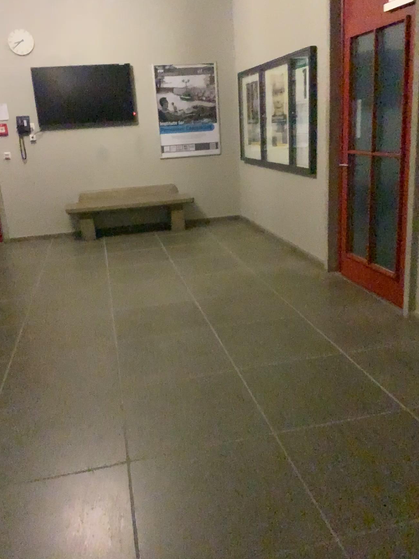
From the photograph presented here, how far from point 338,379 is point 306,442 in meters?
0.63

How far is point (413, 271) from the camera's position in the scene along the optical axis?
11.6 feet

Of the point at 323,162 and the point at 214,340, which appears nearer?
the point at 214,340

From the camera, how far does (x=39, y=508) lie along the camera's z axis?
209 cm

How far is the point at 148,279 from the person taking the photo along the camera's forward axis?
4943 millimetres

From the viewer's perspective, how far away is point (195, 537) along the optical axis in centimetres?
189

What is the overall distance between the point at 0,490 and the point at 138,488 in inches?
23.5

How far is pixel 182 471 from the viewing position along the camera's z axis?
2.25 m

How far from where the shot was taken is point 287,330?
361cm

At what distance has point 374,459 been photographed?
222 centimetres

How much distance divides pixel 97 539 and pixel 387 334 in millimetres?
2255

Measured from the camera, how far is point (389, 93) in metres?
3.64

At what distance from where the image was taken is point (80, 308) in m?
4.33

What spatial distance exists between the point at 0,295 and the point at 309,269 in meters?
2.89

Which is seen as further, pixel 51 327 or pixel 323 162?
pixel 323 162

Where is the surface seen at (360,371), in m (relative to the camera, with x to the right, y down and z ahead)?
(0.86, 0.53, 2.97)

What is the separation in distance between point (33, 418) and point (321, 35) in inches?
156

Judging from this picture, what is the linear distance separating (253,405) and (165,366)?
72 cm

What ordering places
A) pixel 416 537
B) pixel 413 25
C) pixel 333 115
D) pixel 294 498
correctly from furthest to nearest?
1. pixel 333 115
2. pixel 413 25
3. pixel 294 498
4. pixel 416 537

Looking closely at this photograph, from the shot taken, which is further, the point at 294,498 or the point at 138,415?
the point at 138,415

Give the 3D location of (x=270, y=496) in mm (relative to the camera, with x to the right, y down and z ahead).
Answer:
(240, 853, 2063)

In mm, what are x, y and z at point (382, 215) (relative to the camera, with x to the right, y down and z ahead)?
(1321, -487, 3959)

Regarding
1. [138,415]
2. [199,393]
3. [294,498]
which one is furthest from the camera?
[199,393]
